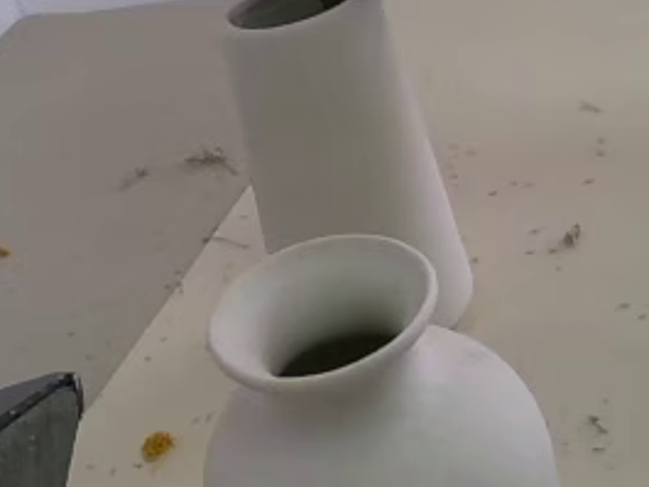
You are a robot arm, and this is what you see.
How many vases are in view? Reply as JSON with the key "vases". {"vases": 2}
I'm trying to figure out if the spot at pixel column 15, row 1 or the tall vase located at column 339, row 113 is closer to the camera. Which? tall vase located at column 339, row 113
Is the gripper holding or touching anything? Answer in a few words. Nothing that can be seen.
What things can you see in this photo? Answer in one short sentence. There are white vases on a pale surface with scattered dry plant bits, and part of a dark gripper finger at the edge.
